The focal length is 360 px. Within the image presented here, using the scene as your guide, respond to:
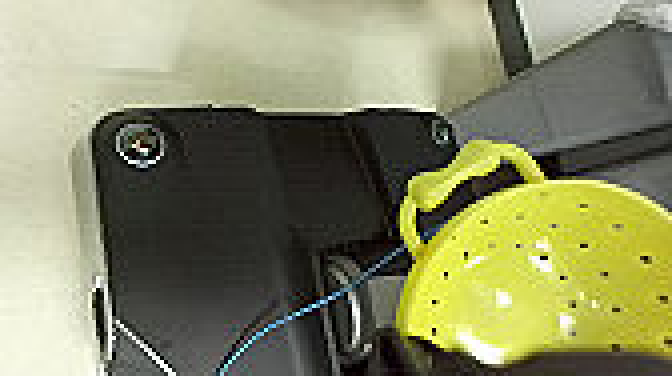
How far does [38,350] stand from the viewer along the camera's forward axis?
0.569 meters

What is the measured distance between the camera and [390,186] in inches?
24.18

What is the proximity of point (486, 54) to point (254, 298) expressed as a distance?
4.391 feet

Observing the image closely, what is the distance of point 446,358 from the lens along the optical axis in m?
0.108

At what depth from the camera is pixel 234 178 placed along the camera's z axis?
47.5 centimetres

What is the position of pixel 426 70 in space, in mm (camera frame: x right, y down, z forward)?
(295, -388, 1189)

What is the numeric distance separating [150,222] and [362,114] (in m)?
0.392

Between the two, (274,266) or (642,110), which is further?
(642,110)

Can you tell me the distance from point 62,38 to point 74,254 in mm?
408

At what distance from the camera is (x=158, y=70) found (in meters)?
0.756

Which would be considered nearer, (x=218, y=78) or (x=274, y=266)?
(x=274, y=266)

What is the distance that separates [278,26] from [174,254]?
70.8 centimetres

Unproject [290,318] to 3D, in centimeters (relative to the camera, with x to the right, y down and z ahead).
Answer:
(-5.6, 16.0, 44.5)

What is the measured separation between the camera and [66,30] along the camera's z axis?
0.691 m

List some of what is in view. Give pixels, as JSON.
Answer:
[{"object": "thin blue cable", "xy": [322, 302]}]

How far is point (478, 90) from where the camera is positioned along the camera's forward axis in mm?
1313

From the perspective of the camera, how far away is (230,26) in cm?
86.0

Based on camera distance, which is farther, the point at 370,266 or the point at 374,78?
the point at 374,78
